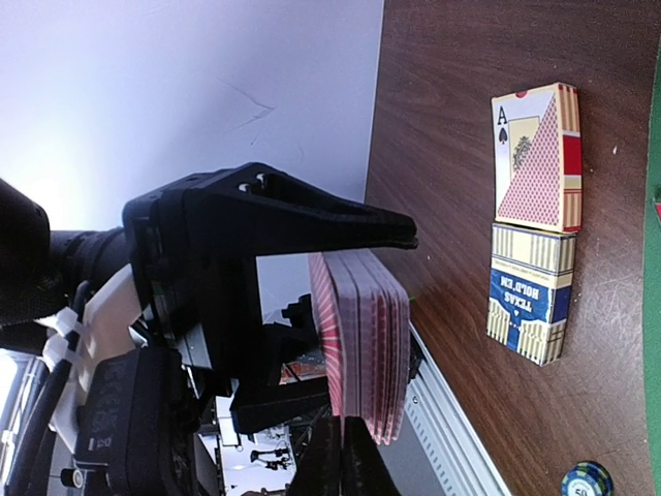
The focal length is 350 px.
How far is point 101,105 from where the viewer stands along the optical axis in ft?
1.38

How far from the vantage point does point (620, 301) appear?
0.16 meters

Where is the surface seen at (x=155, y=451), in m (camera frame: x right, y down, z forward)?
(-0.036, 0.041, 0.056)

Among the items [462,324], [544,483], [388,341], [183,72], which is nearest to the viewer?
[388,341]

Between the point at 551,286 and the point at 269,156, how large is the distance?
17.94 inches

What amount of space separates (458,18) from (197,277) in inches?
12.36

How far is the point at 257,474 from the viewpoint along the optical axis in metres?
3.02

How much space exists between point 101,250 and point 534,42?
291 millimetres

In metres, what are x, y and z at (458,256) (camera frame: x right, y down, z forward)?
(0.119, 0.011, 0.328)

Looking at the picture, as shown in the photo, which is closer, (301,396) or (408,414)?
(301,396)

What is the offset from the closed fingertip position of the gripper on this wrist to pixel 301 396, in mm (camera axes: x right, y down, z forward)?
(-16, 8, 44)

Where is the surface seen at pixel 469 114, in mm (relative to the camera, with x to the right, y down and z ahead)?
(118, -117, 281)

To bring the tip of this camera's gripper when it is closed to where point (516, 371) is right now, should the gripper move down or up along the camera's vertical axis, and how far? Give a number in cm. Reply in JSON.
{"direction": "down", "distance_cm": 4.9}

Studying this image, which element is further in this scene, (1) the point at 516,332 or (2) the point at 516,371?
(2) the point at 516,371

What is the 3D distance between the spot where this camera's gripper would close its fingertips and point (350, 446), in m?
0.02

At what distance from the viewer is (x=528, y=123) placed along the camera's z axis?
194 mm

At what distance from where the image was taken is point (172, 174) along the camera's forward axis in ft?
1.69

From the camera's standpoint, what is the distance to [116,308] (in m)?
0.10

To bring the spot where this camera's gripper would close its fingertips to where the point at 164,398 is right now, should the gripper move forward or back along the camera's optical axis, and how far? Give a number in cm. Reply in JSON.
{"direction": "back", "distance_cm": 2.1}

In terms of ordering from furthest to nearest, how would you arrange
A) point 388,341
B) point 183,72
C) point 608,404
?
point 183,72 → point 608,404 → point 388,341

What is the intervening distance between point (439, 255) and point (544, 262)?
166 millimetres

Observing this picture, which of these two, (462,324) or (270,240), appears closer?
(270,240)

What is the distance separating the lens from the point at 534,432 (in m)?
0.23

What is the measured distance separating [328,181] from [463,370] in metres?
0.38

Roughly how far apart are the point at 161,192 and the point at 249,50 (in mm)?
424

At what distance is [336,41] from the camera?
1.464ft

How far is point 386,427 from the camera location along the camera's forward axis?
0.11 meters
